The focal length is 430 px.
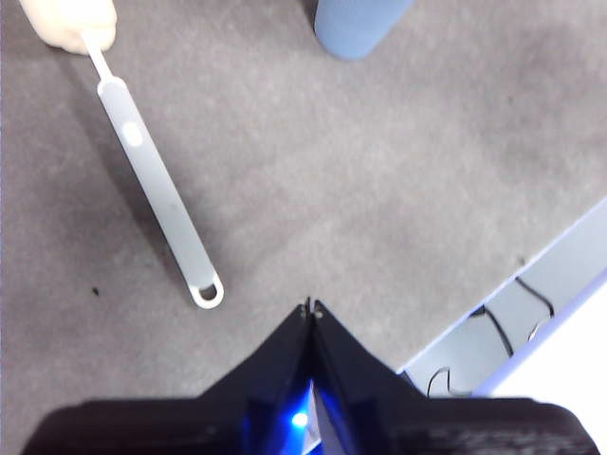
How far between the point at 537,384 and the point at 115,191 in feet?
1.100

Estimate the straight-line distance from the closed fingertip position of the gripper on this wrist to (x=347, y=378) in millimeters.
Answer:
48

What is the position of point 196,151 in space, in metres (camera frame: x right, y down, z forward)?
(-0.082, -0.055, 0.310)

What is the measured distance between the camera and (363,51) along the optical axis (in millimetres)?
374

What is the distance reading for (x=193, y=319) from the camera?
0.273 meters

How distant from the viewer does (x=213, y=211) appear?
0.299 meters

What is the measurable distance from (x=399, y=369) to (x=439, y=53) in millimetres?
294

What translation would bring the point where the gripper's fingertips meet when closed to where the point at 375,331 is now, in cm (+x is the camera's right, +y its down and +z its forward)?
(4.5, 4.6, 17.1)

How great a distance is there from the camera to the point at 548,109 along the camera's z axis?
429mm

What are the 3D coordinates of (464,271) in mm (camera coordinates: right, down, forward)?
(121, 34, 340)

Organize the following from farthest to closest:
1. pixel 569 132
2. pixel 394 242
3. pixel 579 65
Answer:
1. pixel 579 65
2. pixel 569 132
3. pixel 394 242

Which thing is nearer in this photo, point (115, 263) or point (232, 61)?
point (115, 263)

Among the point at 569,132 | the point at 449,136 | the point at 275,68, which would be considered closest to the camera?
the point at 275,68

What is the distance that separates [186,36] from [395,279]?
249mm

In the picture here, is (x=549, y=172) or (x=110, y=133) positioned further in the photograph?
(x=549, y=172)

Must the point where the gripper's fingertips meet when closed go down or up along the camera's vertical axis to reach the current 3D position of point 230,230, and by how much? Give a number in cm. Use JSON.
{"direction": "up", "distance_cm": 2.5}

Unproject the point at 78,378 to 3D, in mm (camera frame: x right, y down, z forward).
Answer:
(-132, 86, 246)

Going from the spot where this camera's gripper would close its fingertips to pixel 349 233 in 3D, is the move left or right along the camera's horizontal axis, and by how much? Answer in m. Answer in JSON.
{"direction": "right", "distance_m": 0.029}

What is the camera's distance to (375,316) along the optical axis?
0.307 meters

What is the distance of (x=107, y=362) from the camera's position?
252mm

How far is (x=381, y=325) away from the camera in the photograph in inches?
12.06

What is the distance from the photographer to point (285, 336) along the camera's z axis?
105mm

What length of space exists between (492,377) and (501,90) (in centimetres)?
26.7

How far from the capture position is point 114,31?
0.307m

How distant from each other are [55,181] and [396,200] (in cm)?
24.2

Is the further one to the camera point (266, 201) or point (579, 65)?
point (579, 65)

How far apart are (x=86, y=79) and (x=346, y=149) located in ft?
0.644
